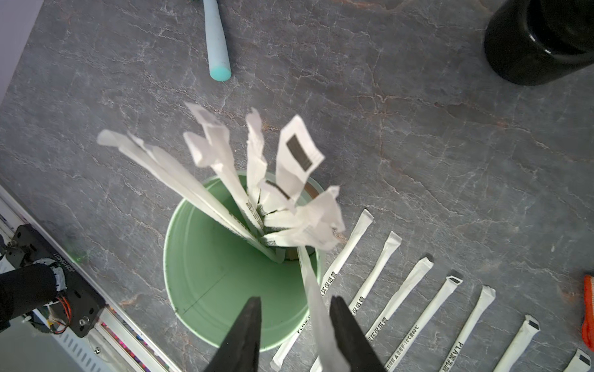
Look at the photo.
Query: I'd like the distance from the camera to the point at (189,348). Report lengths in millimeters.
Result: 324mm.
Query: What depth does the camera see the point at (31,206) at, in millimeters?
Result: Somewhere near 369mm.
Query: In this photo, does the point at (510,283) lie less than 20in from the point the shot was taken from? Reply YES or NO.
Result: YES.
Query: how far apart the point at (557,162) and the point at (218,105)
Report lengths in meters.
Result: They're about 0.388m apart.
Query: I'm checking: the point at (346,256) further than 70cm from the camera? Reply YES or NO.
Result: NO.
